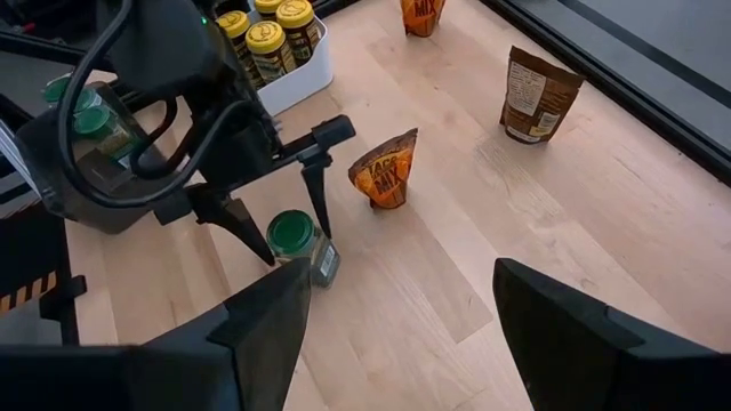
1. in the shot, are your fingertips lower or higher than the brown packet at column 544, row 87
Lower
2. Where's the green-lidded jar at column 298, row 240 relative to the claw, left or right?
Left
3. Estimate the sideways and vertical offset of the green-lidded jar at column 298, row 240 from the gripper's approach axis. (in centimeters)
7cm left, 9cm down
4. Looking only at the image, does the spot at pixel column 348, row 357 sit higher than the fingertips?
No
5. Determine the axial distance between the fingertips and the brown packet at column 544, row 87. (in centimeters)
31cm
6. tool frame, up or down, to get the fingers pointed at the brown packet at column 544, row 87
Up
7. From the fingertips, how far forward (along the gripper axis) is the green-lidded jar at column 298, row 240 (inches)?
8in
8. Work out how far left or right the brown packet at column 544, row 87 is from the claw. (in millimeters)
176mm right
